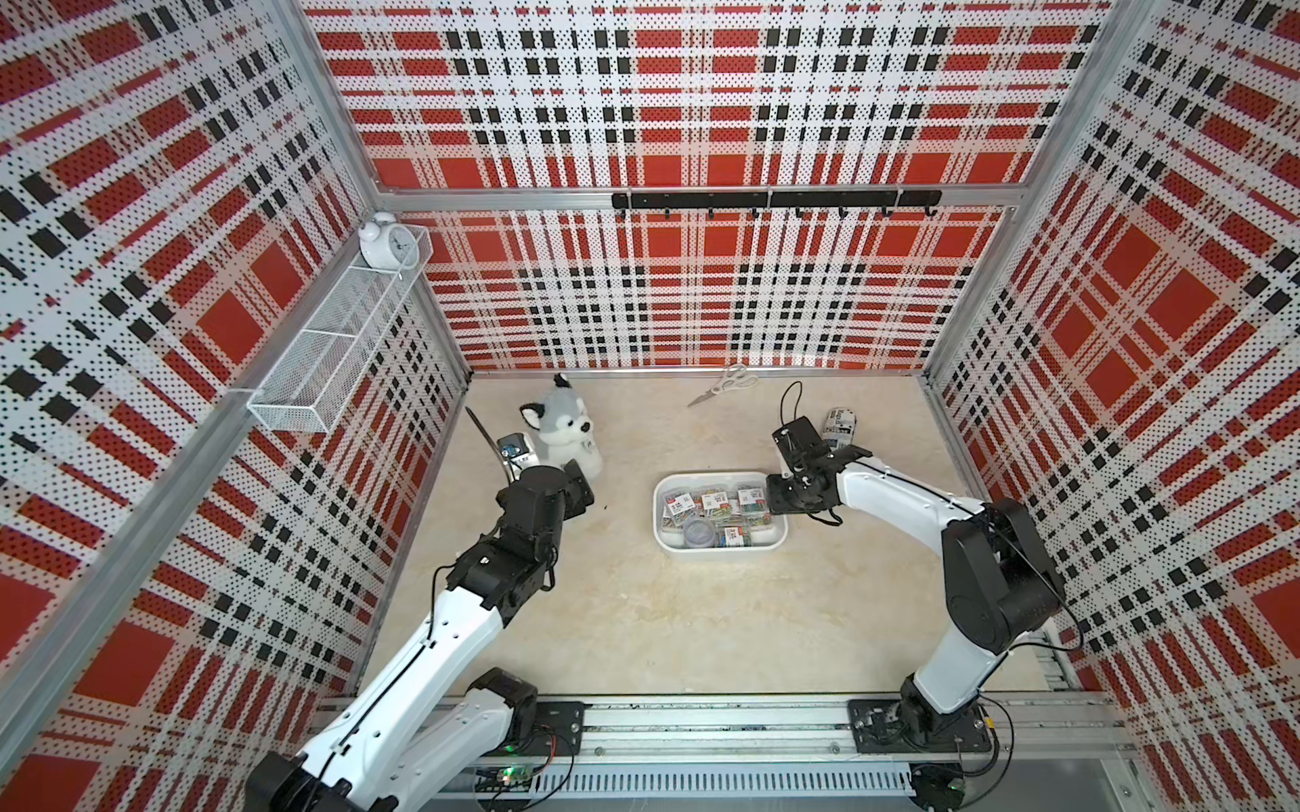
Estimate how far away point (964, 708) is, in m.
0.642
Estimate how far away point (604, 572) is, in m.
0.913
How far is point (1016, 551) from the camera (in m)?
0.512
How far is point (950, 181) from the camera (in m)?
0.915
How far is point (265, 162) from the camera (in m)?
0.686
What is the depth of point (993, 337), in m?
1.056
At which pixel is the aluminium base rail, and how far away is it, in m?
(720, 751), 0.741 m
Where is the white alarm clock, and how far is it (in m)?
(384, 244), 0.811 m
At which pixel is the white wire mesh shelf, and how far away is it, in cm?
(310, 390), 69.5 cm
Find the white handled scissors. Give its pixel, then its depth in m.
(735, 375), 1.226 m
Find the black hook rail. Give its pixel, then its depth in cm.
(752, 200), 90.4 cm
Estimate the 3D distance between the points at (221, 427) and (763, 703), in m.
0.827
